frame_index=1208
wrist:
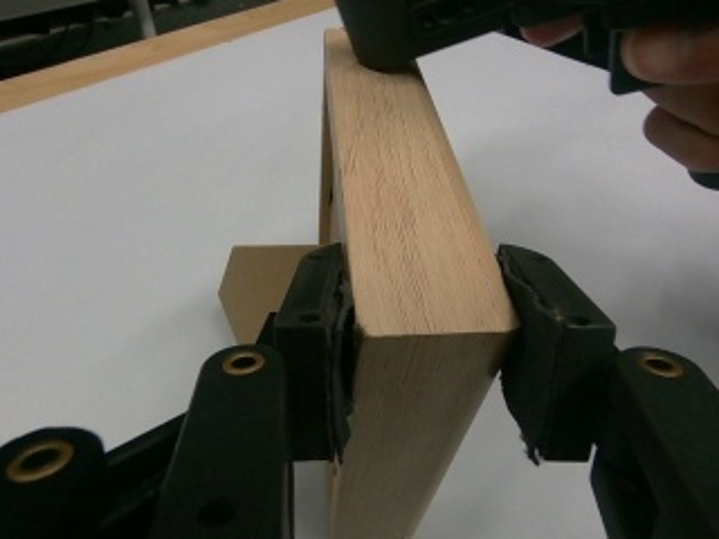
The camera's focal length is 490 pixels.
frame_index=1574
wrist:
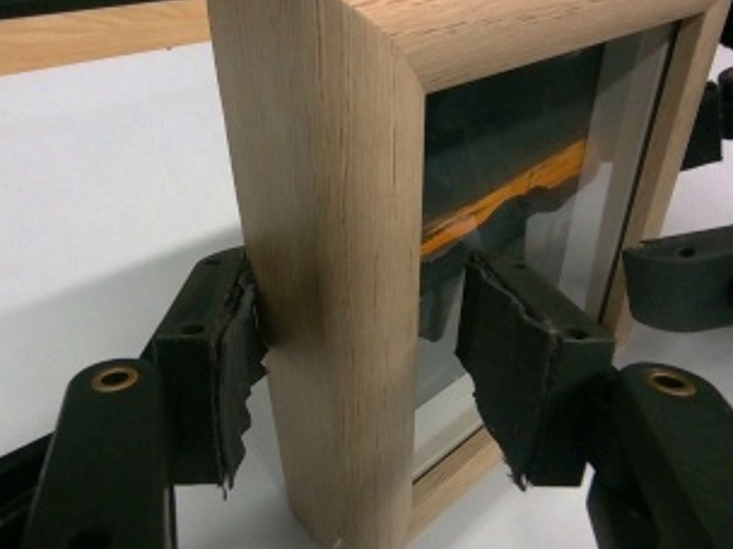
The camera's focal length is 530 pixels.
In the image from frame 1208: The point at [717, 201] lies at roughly 301 mm from the camera.
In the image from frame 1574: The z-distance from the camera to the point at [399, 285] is 77 mm.
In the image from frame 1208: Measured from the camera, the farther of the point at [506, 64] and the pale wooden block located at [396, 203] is the point at [506, 64].
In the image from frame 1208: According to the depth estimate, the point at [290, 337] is 68 mm from the camera.
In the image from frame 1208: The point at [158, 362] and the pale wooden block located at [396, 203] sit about 159 mm from each other.
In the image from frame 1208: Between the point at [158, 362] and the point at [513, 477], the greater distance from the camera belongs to the point at [158, 362].
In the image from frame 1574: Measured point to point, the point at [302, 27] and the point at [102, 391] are 50 mm apart.
